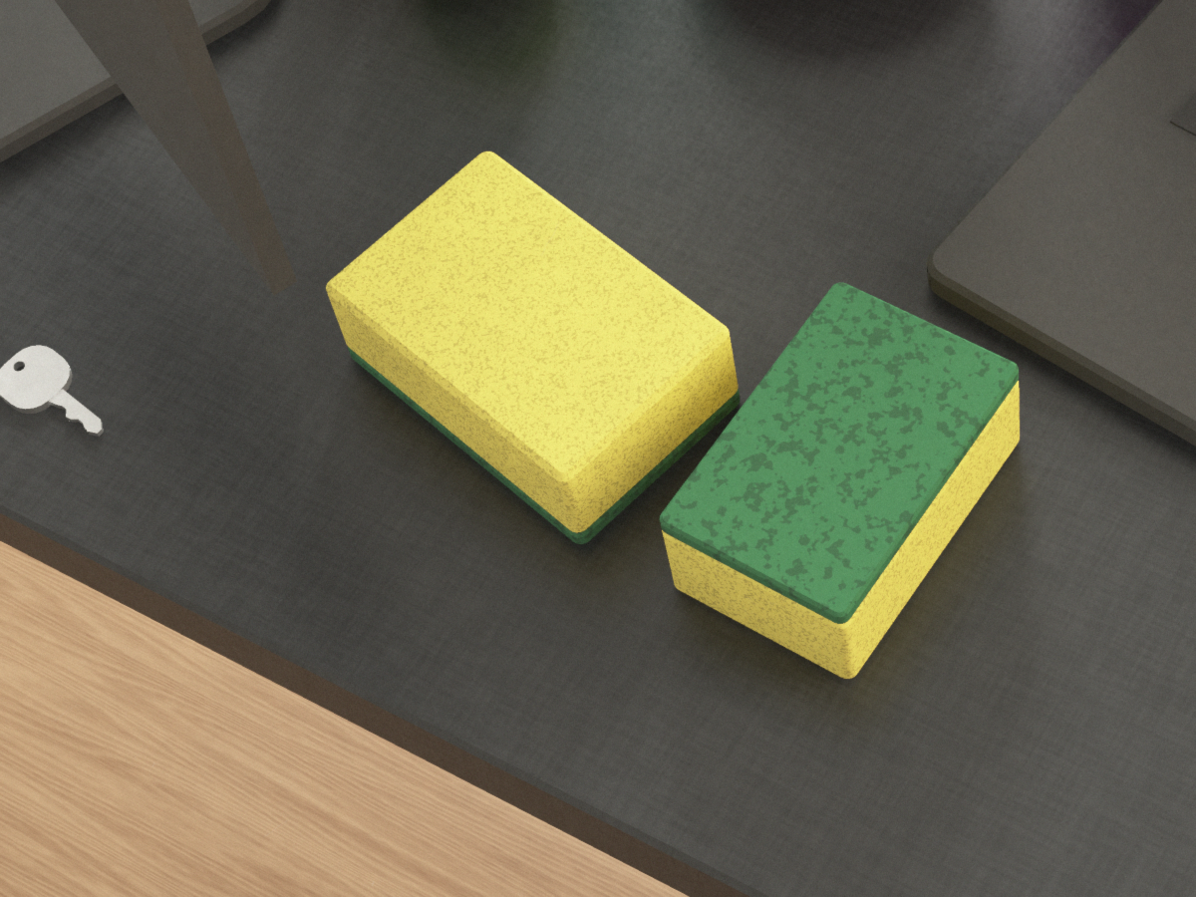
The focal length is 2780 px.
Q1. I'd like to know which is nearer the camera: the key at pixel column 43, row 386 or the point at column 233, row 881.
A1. the key at pixel column 43, row 386

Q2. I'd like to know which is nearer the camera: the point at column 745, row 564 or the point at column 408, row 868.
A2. the point at column 745, row 564

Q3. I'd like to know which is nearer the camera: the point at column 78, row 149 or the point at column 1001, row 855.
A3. the point at column 1001, row 855

